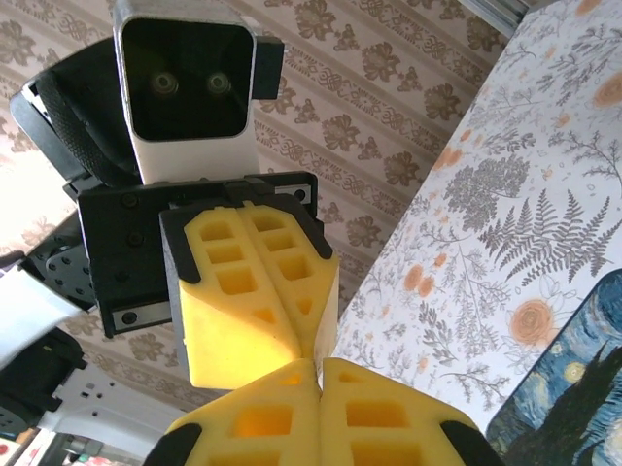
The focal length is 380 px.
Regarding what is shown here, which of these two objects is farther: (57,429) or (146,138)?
(57,429)

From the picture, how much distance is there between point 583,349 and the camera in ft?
0.637

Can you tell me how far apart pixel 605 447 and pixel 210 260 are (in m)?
0.190

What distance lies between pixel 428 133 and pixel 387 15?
220 millimetres

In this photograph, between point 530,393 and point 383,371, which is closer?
point 530,393

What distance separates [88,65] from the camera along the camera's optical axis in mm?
180

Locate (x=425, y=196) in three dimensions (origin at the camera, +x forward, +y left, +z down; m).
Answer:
(0.616, -0.181, -0.059)

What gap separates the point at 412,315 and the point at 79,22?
0.690m

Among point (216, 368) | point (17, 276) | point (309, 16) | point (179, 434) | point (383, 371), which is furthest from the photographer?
point (309, 16)

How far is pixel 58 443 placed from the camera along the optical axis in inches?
23.01

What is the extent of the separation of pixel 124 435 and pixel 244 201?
0.394 m

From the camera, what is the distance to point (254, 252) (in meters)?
0.118

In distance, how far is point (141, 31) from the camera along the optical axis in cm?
11.1

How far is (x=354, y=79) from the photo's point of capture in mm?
679

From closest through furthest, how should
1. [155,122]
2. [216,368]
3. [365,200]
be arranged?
[216,368] → [155,122] → [365,200]

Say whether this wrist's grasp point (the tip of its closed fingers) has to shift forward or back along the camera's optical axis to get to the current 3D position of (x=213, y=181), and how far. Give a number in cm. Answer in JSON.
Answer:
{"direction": "forward", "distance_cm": 5.9}

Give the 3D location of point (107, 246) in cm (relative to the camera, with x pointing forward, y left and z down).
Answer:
(13.9, 7.6, 0.5)

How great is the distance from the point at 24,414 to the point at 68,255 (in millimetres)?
240

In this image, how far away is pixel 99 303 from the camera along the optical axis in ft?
0.491

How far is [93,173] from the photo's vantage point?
19.9cm

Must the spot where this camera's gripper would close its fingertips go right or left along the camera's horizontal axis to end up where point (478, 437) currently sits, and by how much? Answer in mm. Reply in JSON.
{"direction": "right", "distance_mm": 24}

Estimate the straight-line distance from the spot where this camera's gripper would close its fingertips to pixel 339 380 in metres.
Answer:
0.015

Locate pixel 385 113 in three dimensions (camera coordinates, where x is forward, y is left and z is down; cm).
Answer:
(70.0, -13.2, -22.1)

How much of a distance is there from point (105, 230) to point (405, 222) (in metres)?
0.553

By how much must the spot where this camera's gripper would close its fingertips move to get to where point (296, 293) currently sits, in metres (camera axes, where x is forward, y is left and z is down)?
(0.015, 0.006, -0.018)

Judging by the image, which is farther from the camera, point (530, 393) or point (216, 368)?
point (530, 393)

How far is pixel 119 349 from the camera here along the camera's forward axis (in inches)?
29.32
